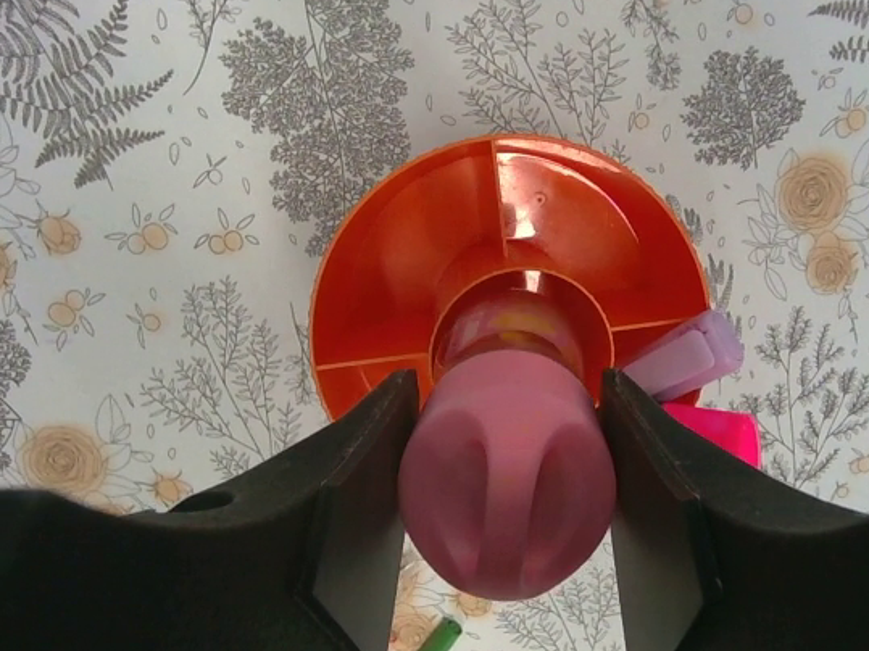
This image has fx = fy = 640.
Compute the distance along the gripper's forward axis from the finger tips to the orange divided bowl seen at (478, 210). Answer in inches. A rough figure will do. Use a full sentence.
Along where the gripper points, the separation between its tips and the orange divided bowl seen at (478, 210) is 4in.
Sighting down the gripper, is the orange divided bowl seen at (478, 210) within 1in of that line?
No.
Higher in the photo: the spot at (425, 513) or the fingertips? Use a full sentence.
In the photo, the fingertips appear higher than the spot at (425, 513).
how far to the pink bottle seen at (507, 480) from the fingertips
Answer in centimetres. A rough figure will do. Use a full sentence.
The pink bottle seen at (507, 480) lies roughly 5cm from the fingertips.
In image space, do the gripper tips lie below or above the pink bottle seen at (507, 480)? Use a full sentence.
In the image, the gripper tips are above the pink bottle seen at (507, 480).
